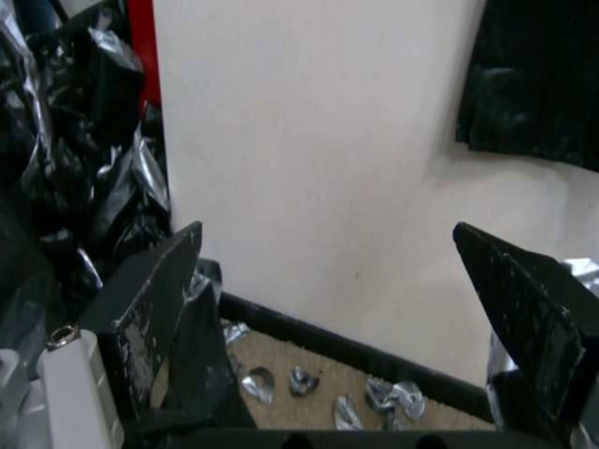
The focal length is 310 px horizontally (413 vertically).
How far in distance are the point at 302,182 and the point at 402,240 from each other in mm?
175

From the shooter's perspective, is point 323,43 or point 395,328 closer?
point 323,43

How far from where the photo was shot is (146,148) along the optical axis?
54.2 centimetres

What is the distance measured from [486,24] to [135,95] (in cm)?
63.7

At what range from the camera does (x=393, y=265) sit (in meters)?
0.51

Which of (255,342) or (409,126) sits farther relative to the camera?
(255,342)

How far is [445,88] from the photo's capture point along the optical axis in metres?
0.39

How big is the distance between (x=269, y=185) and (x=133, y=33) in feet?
1.32

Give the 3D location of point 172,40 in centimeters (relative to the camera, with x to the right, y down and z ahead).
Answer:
(-19.6, -21.5, 46.6)

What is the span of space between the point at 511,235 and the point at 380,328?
24.2 cm

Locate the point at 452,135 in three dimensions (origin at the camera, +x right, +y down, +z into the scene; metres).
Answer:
(0.205, -0.091, 0.407)

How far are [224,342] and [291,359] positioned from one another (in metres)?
0.13

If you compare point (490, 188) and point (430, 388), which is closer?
point (490, 188)

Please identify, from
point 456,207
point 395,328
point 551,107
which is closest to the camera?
point 551,107

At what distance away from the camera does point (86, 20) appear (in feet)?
2.03

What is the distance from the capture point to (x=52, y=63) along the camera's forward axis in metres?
0.67

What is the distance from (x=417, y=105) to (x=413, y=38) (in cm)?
6.3

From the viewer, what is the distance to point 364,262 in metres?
0.52

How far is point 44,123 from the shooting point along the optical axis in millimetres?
420

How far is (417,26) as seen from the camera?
37.0 centimetres

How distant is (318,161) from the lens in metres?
0.47

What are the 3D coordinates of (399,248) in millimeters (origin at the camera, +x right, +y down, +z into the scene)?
(161, 27, 494)

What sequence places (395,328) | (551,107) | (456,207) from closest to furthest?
(551,107) → (456,207) → (395,328)
